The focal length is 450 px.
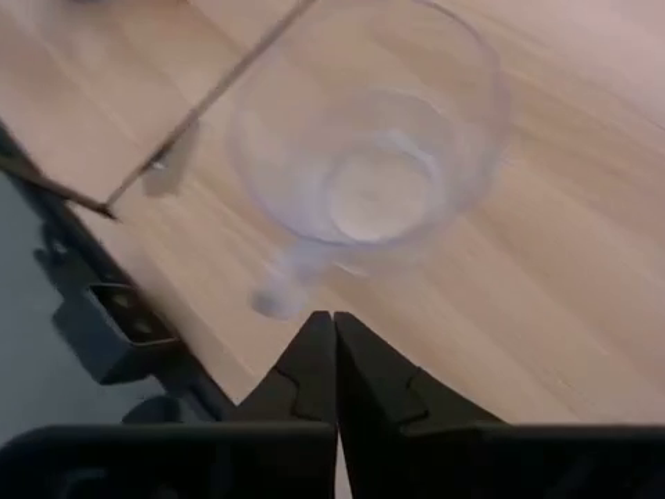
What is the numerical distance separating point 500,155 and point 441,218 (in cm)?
3.7

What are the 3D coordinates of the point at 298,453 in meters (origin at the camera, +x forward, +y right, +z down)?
(0.036, -0.003, 0.016)

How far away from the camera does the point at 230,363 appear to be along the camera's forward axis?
19.8 cm

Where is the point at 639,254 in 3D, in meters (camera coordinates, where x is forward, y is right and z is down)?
(0.182, 0.118, 0.002)

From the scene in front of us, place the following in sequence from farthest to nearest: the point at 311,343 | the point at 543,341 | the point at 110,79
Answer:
the point at 110,79 → the point at 543,341 → the point at 311,343

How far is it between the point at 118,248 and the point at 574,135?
0.752ft

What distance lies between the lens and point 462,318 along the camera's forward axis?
186 mm

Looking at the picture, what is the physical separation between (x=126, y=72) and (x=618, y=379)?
31.6 cm

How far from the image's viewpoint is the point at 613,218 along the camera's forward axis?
0.186m

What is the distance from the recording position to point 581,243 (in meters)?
0.186

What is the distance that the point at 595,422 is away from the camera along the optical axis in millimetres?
174

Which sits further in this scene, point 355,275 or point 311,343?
point 355,275

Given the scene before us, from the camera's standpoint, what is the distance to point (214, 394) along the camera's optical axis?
0.232 meters

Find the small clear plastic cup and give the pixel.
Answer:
(367,144)

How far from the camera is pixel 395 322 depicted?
0.189 metres

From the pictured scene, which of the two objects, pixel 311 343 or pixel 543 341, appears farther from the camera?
pixel 543 341

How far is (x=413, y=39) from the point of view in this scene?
0.708 feet

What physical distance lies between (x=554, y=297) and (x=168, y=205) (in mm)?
180
